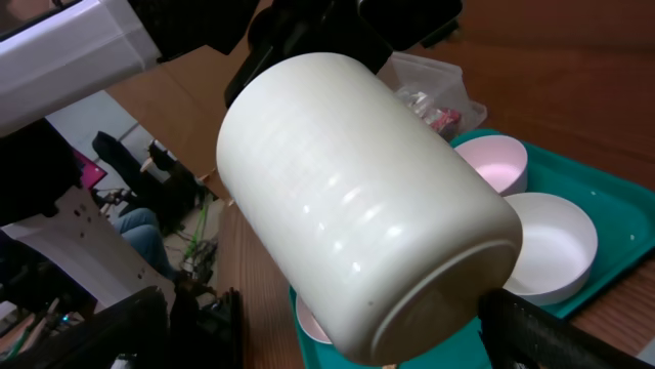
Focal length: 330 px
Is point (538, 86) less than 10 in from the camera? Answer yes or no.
No.

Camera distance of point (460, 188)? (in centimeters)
I'd say 7.9 cm.

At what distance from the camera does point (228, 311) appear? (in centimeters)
The depth is 57.2 cm.

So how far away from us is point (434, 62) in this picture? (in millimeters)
Depth: 607 mm.

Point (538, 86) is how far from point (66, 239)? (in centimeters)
I get 69.2 cm.

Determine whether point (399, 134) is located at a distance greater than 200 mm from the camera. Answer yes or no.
No.

